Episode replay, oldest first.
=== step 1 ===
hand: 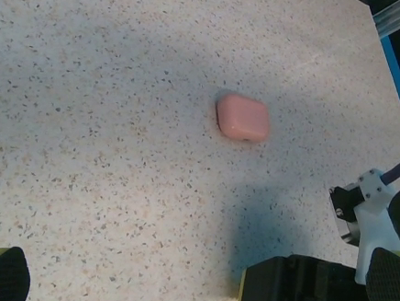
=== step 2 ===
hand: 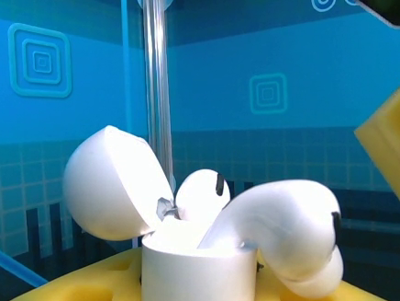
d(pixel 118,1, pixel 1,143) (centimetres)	38.6
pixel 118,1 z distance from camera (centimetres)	73.3
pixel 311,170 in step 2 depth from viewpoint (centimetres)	65.9
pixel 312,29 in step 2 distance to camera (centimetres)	63.5
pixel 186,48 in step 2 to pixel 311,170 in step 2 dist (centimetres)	36.9
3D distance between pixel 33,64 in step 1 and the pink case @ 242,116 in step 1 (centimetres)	18.7
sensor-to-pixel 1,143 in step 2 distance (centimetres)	53.0
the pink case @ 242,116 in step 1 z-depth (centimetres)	34.3
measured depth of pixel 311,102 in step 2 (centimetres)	64.8
